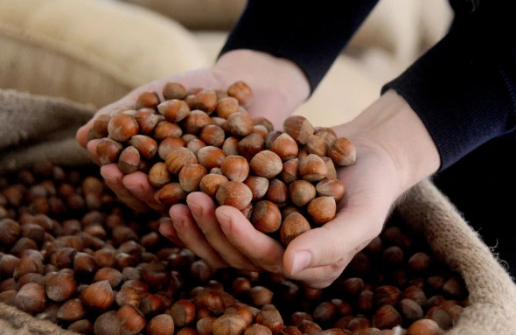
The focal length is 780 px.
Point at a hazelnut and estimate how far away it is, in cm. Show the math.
Position in the image: (233, 194)
Edges: (217, 192), (252, 197)
Apparent size = √((252 - 217)² + (197 - 192)²) = 35 px
Actual size ≈ 2.1 cm
Distance from the camera = focal length × actual size / apparent size = 780 × 2.1 / 35 = 46.8 cm
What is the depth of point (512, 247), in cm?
58.8
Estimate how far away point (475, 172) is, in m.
0.639
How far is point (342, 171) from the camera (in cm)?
51.3
